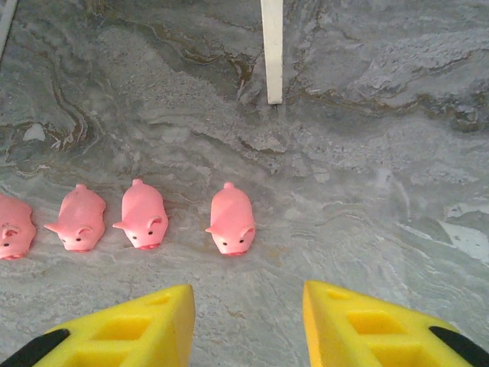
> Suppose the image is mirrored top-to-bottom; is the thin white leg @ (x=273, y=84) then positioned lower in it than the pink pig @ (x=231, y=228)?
Yes
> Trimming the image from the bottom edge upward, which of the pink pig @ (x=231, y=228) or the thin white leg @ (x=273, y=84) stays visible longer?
The thin white leg
